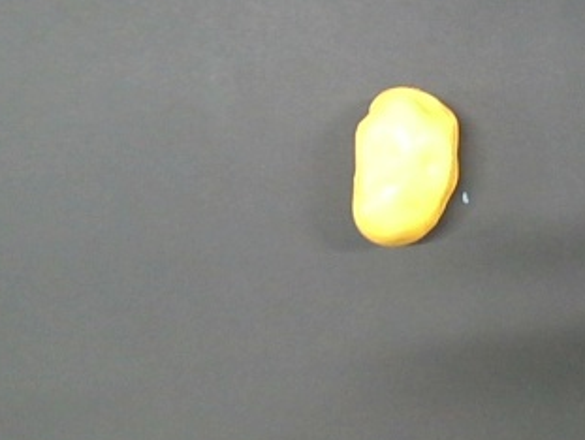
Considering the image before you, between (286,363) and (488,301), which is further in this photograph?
(286,363)

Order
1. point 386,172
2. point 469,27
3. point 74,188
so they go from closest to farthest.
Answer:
point 386,172
point 469,27
point 74,188

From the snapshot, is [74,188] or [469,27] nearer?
[469,27]

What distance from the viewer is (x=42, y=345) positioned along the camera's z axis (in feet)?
1.713

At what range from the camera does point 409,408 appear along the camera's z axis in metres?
0.484

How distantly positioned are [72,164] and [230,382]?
174 mm

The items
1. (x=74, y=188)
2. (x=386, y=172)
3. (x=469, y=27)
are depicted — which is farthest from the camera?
(x=74, y=188)

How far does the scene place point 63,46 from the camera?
48.5 cm

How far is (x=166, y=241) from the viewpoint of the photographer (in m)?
0.494

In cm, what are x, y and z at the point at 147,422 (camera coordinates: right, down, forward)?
(-9.8, 14.0, 51.8)

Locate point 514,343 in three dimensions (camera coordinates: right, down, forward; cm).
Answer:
(14.6, 8.2, 46.3)

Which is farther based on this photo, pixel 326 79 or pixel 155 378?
pixel 155 378

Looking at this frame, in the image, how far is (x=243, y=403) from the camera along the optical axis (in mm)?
504

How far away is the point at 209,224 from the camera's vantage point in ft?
1.598

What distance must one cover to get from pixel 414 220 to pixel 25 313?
27.4cm

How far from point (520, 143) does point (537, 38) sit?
0.211 ft

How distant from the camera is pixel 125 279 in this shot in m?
0.504

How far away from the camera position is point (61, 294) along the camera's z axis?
0.513 m

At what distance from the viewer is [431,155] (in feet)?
1.335

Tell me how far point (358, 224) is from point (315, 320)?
0.087 meters

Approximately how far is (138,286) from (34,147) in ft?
0.356

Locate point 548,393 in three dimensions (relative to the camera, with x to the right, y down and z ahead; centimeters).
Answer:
(17.1, 11.7, 46.4)

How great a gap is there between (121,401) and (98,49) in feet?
0.761
